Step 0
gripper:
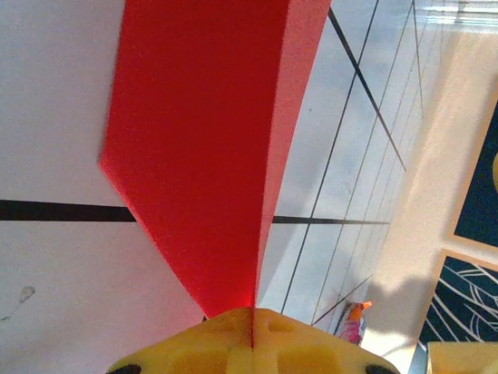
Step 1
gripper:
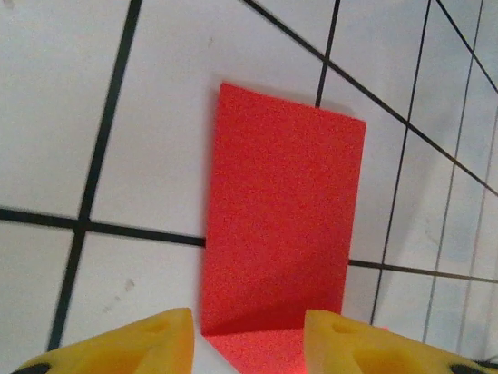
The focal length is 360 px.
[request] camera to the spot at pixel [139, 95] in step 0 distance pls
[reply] Relative to the camera, the spot at pixel [139, 95] in step 0 sits at a depth of 7.5 centimeters.
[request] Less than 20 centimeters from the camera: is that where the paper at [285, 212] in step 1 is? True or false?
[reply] true
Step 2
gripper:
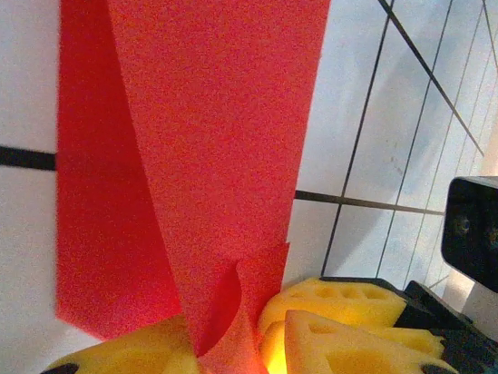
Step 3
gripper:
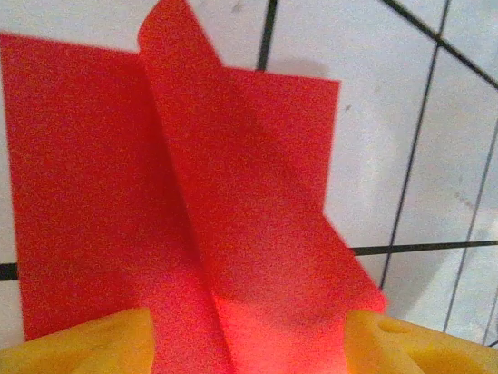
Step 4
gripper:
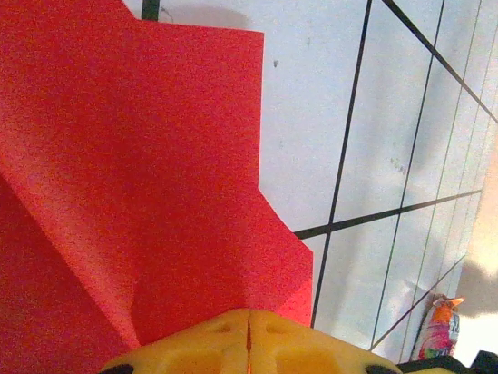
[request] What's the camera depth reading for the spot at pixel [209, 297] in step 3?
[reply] The distance between the lens and the spot at pixel [209, 297] in step 3 is 11.0 centimeters.
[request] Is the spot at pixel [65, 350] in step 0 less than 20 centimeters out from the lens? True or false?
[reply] true
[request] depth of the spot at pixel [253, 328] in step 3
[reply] The spot at pixel [253, 328] in step 3 is at a depth of 10.7 centimeters.
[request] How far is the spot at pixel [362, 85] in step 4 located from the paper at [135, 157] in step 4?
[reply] The real-world distance between the spot at pixel [362, 85] in step 4 and the paper at [135, 157] in step 4 is approximately 11.4 centimeters.
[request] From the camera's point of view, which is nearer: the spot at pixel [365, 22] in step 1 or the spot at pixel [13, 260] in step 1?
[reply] From the camera's viewpoint, the closer of the spot at pixel [365, 22] in step 1 and the spot at pixel [13, 260] in step 1 is the spot at pixel [13, 260] in step 1.
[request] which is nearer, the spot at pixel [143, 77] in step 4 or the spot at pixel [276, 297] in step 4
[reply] Comparing the spot at pixel [143, 77] in step 4 with the spot at pixel [276, 297] in step 4, the nearer to the camera is the spot at pixel [143, 77] in step 4.
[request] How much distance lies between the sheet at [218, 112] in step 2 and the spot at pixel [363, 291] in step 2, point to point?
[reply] The direct distance between the sheet at [218, 112] in step 2 and the spot at pixel [363, 291] in step 2 works out to 11.1 centimeters.
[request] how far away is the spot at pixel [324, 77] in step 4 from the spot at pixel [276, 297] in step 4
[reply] As the crow flies, the spot at pixel [276, 297] in step 4 to the spot at pixel [324, 77] in step 4 is 7.8 centimeters.
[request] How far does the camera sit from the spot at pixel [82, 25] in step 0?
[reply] The depth of the spot at pixel [82, 25] in step 0 is 6.8 centimeters.
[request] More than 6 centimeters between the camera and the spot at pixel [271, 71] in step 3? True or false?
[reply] true
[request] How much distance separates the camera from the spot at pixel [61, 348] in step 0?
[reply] In camera coordinates, the spot at pixel [61, 348] in step 0 has a depth of 8.5 centimeters.
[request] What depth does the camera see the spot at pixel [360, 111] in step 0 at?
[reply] Measured from the camera, the spot at pixel [360, 111] in step 0 is 26.3 centimeters away.
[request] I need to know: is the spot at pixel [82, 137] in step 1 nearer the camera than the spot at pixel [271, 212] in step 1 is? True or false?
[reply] true
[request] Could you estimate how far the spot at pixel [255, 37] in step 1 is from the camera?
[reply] The estimated depth of the spot at pixel [255, 37] in step 1 from the camera is 15.2 centimeters.
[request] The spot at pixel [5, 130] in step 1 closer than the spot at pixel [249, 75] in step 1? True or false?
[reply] true
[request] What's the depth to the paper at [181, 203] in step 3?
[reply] Along the camera's viewing axis, the paper at [181, 203] in step 3 is 9.8 centimeters out.
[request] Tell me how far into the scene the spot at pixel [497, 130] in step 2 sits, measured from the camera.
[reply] The spot at pixel [497, 130] in step 2 has a depth from the camera of 61.2 centimeters.
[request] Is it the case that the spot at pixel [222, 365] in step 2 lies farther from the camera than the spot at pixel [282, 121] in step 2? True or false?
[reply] false
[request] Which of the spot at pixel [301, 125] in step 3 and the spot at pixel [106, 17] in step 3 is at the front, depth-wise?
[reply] From the camera's viewpoint, the closer of the spot at pixel [301, 125] in step 3 and the spot at pixel [106, 17] in step 3 is the spot at pixel [106, 17] in step 3.
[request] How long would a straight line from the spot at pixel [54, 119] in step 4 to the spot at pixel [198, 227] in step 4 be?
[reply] The distance from the spot at pixel [54, 119] in step 4 to the spot at pixel [198, 227] in step 4 is 4.2 centimeters.
